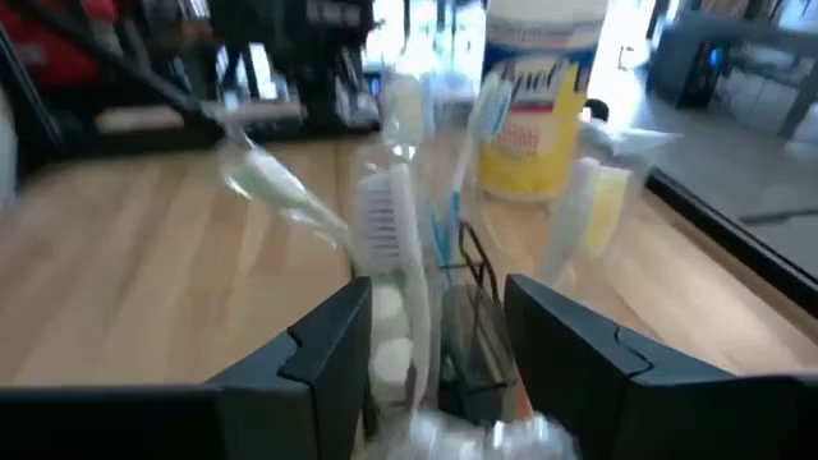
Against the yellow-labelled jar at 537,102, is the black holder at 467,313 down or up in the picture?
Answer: down
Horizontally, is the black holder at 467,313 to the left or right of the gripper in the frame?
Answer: right
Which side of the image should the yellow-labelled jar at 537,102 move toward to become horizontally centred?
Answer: left
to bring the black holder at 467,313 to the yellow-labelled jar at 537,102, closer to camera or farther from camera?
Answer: farther
